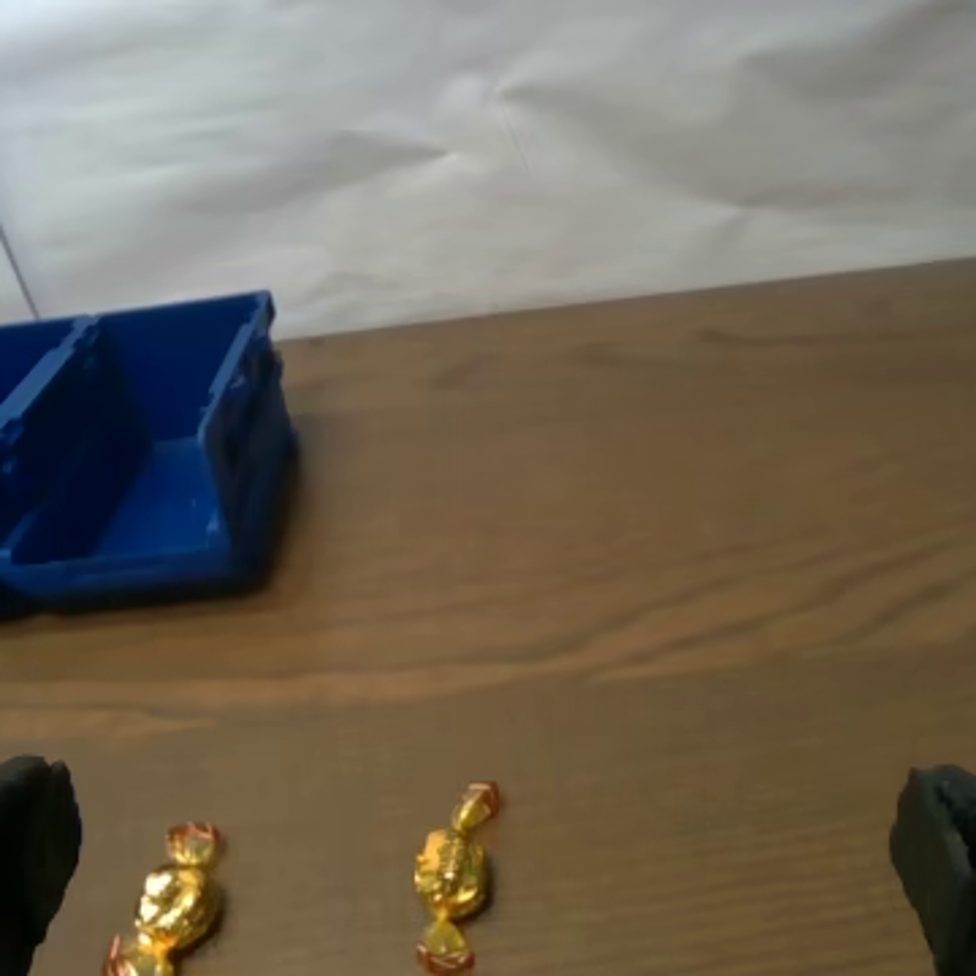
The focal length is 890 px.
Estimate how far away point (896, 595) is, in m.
0.34
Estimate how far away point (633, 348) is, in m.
0.54
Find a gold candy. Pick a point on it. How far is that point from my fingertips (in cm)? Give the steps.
Where the fingertips would meet: pixel (496, 769), depth ~ 9.9 cm
Gold candy: pixel (454, 879), depth ~ 25.6 cm
Ahead = object depth - fingertip depth = 25.6 - 9.9 = 15.7 cm
Right of the fingertips ~ -1.2 cm
Down from the fingertips ~ 8.1 cm
Straight-line distance = sqrt(ahead**2 + right**2 + down**2) = sqrt(15.7**2 + (-1.2)**2 + 8.1**2) = 17.7 cm
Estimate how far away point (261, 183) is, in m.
0.54
